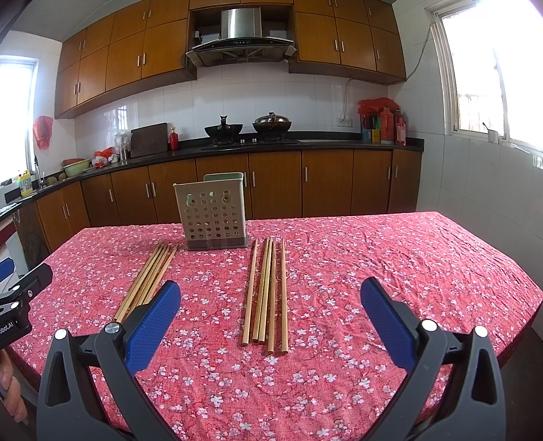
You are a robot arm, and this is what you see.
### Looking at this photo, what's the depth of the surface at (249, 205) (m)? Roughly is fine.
1.65 metres

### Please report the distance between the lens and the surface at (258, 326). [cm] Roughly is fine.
25 centimetres

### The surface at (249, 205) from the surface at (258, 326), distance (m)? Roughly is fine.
1.43 metres

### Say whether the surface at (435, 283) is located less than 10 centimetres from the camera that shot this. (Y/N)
N

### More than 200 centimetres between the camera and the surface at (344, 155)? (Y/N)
N

